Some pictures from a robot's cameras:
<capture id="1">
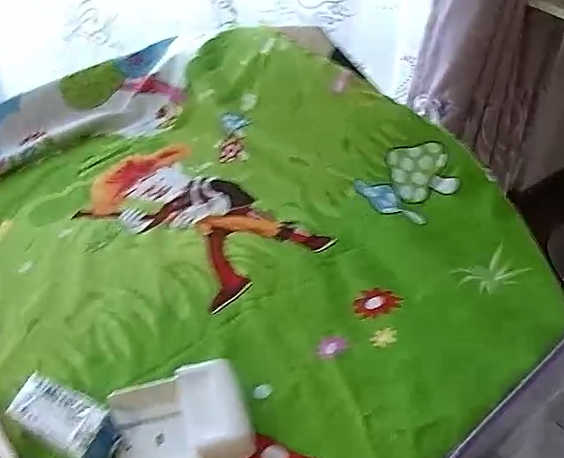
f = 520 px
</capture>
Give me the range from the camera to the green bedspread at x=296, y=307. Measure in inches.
14.4 inches
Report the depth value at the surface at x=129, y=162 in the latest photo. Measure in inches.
21.7 inches
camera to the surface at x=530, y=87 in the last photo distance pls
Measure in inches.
42.9 inches
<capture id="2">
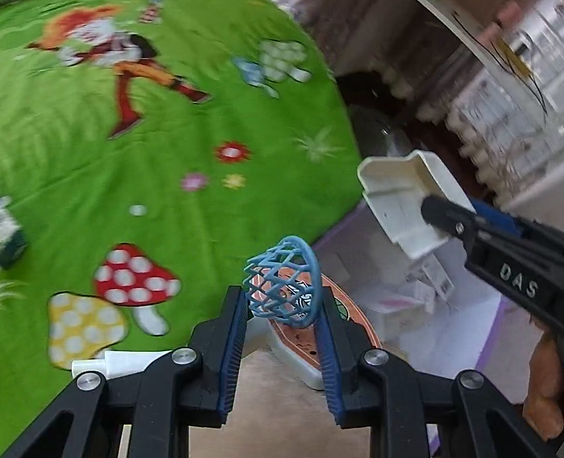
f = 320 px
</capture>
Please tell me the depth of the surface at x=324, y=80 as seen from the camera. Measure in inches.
13.6 inches
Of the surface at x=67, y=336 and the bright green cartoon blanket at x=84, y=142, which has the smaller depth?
the surface at x=67, y=336
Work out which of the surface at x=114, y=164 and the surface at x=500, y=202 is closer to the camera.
the surface at x=114, y=164
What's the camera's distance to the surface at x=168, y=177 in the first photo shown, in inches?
20.3 inches
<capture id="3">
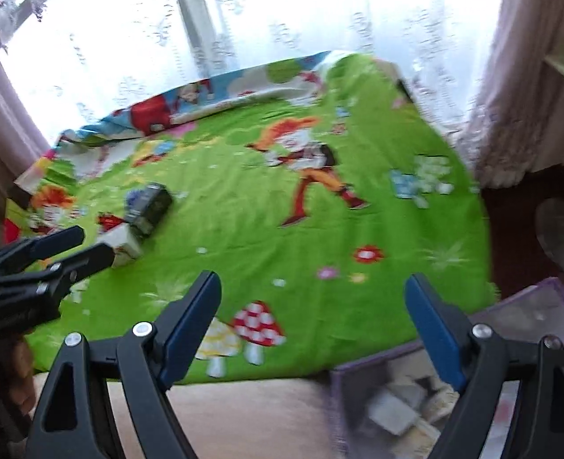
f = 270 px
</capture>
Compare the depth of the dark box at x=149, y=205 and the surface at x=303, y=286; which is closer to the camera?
the surface at x=303, y=286
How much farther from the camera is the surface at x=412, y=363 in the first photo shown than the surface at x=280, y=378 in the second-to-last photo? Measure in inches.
4.6 inches
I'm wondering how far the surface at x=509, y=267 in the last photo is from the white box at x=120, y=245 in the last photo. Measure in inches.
45.9 inches
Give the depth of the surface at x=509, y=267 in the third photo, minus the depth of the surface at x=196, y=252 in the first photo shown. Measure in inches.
13.6 inches
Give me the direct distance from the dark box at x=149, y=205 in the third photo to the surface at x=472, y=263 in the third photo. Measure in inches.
17.6 inches
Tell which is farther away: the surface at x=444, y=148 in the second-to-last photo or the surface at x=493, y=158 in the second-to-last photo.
the surface at x=444, y=148 in the second-to-last photo
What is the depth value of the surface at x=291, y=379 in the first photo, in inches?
12.5 inches
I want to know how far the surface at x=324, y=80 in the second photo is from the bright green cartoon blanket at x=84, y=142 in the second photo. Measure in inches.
10.4 inches
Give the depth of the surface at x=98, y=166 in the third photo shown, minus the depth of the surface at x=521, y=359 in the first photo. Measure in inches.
10.6 inches
